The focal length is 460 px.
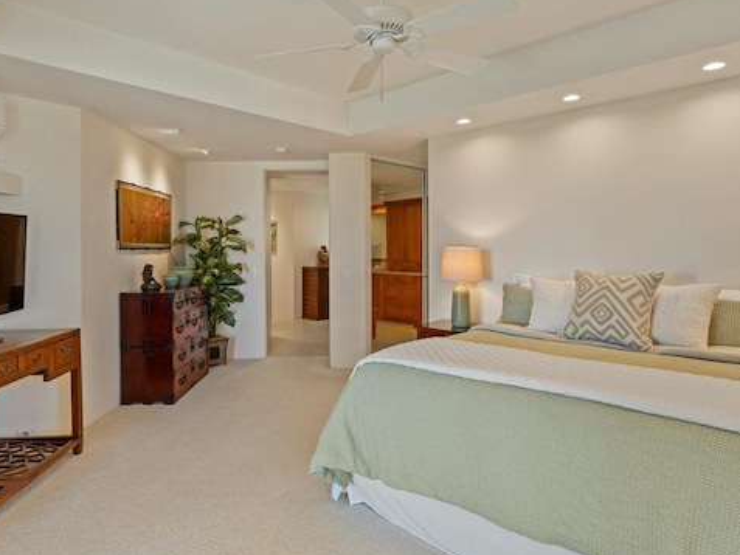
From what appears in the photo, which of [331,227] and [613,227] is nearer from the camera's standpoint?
[613,227]

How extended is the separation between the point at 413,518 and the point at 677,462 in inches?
43.8

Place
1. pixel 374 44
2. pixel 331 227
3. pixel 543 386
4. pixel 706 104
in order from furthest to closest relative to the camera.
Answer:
pixel 331 227 > pixel 706 104 > pixel 374 44 > pixel 543 386

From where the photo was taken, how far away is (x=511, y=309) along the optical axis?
3.34 meters

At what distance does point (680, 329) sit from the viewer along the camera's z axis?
8.46 feet

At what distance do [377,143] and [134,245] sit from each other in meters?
2.48

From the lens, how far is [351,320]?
510 centimetres

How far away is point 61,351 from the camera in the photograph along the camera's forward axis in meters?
2.70

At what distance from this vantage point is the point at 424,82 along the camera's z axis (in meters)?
3.60

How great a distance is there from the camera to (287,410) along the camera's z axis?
147 inches

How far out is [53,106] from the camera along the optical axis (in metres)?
3.06

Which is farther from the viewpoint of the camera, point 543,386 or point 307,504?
point 307,504

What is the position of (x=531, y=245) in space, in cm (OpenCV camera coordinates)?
(130, -26, 376)

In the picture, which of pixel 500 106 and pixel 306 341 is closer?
pixel 500 106

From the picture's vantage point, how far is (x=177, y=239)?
4.89 m

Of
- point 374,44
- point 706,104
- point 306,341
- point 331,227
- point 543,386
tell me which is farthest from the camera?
point 306,341

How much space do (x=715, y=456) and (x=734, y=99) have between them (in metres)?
2.54

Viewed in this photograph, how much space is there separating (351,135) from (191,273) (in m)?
2.13

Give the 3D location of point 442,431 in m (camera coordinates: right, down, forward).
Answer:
(0.30, 0.64, 1.95)

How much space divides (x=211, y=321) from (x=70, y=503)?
286cm

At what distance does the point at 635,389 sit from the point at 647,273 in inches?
60.1

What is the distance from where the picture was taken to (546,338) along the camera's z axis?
9.28ft

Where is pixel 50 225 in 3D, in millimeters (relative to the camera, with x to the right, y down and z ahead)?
(-2211, -362, 3077)
